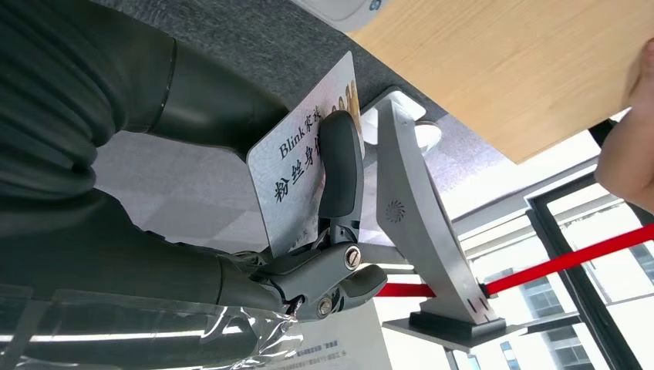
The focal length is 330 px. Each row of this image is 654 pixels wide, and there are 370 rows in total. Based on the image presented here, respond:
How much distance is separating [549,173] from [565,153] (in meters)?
0.34

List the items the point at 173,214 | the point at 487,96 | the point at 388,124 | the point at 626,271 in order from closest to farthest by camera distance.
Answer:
the point at 487,96, the point at 388,124, the point at 173,214, the point at 626,271

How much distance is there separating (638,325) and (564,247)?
82.3cm

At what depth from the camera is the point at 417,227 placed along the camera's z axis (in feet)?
4.11

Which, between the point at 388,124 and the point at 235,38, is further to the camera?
the point at 388,124

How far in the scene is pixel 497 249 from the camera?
3.94m

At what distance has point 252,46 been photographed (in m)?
1.11

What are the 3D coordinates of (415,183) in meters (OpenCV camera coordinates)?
(0.363, -0.022, 1.356)

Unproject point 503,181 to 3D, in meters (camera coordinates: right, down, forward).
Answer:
(1.521, -0.067, 2.828)

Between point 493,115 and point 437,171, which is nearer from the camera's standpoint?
point 493,115

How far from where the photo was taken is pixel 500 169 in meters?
2.58

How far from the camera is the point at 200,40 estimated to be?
104.6cm

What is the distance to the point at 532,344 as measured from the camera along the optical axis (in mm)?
3244

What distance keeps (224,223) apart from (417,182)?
1377mm

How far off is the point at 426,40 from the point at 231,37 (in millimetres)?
927

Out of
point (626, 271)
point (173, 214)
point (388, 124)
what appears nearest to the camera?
point (388, 124)

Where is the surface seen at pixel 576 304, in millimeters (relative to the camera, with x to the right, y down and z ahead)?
(2205, 1020, 2896)

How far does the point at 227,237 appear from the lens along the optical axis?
8.017 feet

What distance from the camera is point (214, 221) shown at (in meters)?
2.17

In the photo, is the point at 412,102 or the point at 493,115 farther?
the point at 412,102

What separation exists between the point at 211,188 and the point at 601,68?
1.74 metres

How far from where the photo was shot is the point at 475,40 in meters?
0.31

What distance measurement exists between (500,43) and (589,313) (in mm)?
3450
